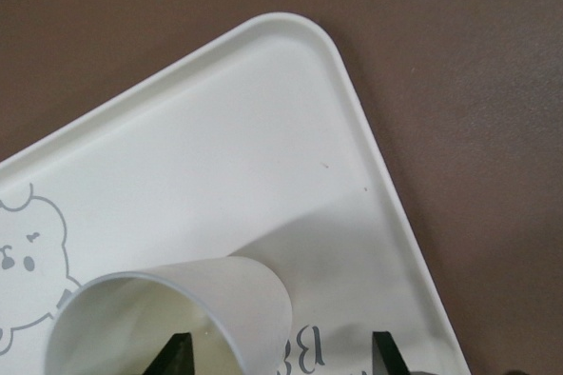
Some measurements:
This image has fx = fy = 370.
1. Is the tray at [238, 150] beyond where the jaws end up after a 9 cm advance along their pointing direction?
no
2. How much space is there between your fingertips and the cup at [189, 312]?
approx. 5.3 cm
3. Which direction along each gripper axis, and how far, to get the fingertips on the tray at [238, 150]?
left: 2.4 cm, then up: 8.6 cm, then forward: 3.6 cm
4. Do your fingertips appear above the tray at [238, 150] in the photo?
no
